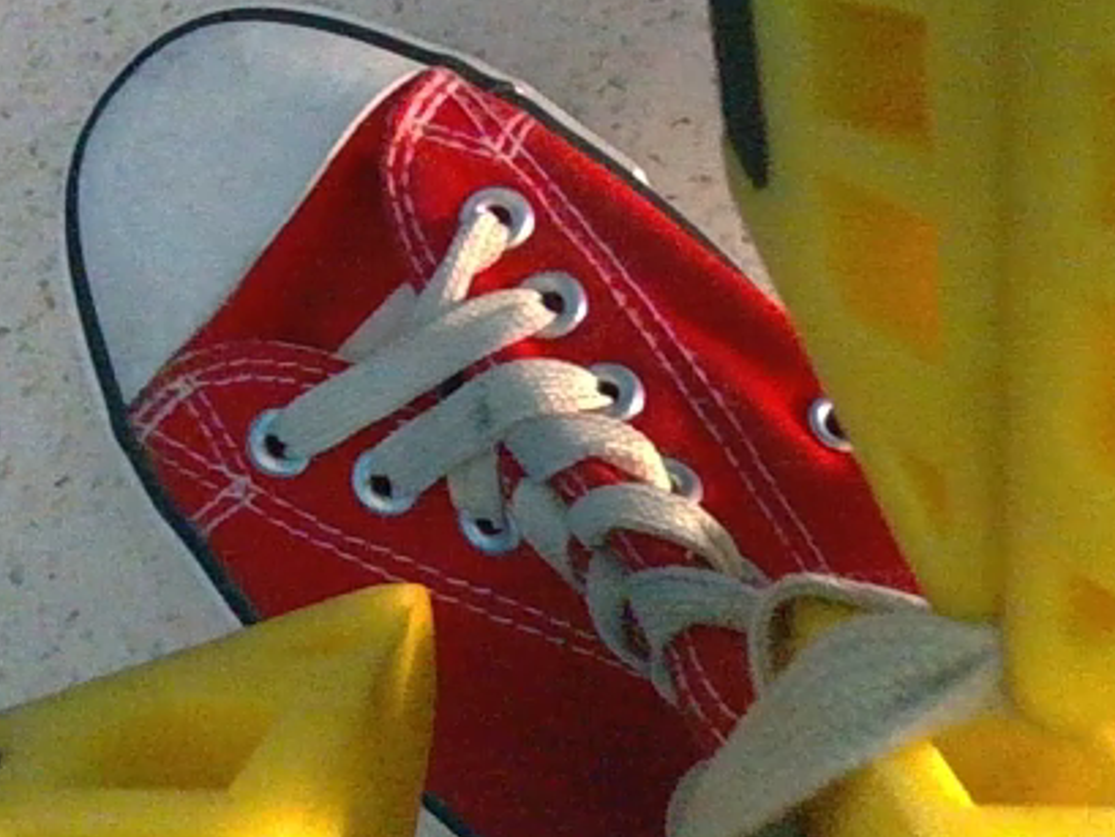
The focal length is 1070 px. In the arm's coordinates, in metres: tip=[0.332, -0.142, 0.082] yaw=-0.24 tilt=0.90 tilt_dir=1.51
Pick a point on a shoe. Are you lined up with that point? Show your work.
Shoe: at (410, 336)
Spot straight below the gripper: (632, 663)
Error right in the image ~ -0.032 m
Error up in the image ~ 0.042 m
Image right, in the arm's axes = (cos(yaw), sin(yaw)) = (cos(-0.24), sin(-0.24)) = (0.971, -0.238)
Image up, in the arm's axes = (-sin(yaw), cos(yaw)) = (0.238, 0.971)
Move = error right * image right + error up * image up = -0.032 * (0.971, -0.238) + 0.042 * (0.238, 0.971) = (-0.021, 0.048) m
Target = tip + move = (0.332, -0.142) + (-0.021, 0.048) = (0.311, -0.094) m
Distance to move = sqrt((-0.021)**2 + 0.048**2) = 0.052 m
Lined up (within 0.02 m)? 0.052 >= 0.02, so no
